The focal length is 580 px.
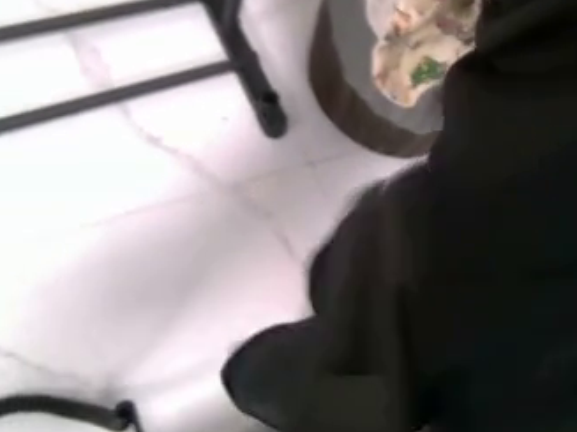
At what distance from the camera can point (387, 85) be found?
60.4 centimetres

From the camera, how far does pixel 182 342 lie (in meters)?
0.815

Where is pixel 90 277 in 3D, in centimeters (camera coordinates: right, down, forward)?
(-26.5, 8.4, 81.9)

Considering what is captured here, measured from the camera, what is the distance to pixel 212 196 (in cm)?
89.7

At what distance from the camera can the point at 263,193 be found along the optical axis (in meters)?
0.916

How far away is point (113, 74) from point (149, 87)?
56mm

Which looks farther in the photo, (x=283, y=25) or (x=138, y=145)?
(x=283, y=25)

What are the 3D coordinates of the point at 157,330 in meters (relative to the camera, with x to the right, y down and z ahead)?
(-0.175, 0.158, 0.814)

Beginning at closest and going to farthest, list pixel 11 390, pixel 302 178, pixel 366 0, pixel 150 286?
1. pixel 366 0
2. pixel 11 390
3. pixel 150 286
4. pixel 302 178

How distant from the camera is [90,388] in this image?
771 millimetres

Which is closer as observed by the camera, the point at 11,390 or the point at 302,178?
the point at 11,390

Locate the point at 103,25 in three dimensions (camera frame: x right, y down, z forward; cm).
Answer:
(-29.1, -30.4, 94.9)

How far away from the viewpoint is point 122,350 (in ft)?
2.609

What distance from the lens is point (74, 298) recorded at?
31.67 inches

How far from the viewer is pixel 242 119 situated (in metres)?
0.951

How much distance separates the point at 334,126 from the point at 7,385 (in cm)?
60.2

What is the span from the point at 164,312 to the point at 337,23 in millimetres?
471

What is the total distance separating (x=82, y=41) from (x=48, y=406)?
1.774ft

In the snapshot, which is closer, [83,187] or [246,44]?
[83,187]

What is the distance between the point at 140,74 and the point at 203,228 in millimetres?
271

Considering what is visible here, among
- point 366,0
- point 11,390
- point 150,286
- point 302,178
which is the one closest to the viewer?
point 366,0

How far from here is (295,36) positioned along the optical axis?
1026 mm

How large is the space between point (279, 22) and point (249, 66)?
136 mm
